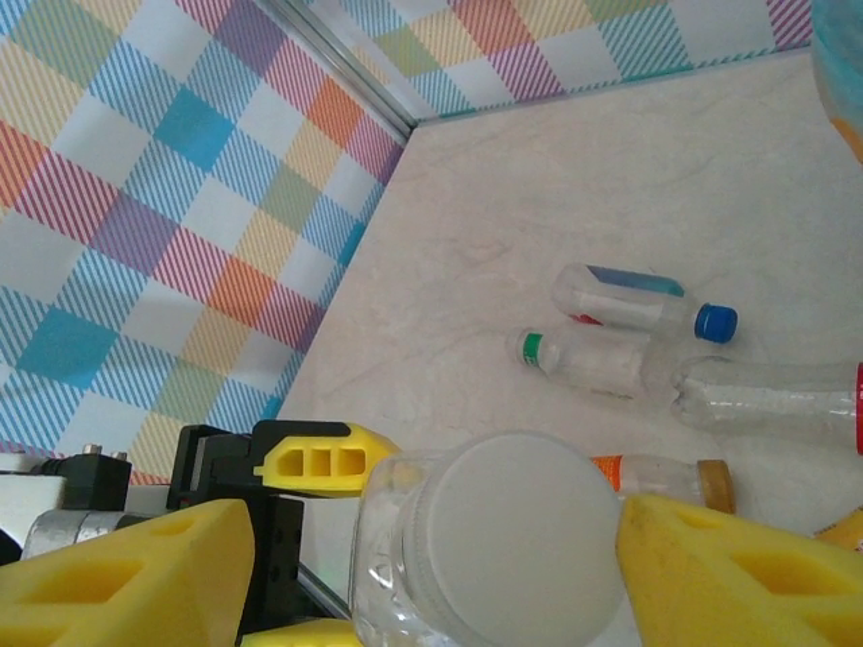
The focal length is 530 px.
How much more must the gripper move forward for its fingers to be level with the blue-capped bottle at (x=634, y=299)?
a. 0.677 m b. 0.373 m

b

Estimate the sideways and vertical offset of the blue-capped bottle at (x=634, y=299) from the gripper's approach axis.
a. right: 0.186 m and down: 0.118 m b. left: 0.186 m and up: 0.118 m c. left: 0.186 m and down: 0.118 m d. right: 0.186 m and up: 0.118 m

a

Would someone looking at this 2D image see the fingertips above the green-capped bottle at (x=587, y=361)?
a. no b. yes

a

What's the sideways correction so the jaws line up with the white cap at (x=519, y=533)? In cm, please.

Right: 1.8 cm.

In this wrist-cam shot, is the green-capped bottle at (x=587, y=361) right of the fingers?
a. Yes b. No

a

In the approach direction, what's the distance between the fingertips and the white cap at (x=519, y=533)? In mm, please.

13 mm.

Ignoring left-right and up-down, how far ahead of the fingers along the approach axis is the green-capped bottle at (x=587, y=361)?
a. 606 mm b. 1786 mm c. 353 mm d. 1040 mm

c

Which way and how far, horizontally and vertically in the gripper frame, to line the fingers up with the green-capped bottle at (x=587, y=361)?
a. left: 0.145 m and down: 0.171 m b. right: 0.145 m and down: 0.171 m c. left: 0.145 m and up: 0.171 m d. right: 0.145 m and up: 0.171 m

b

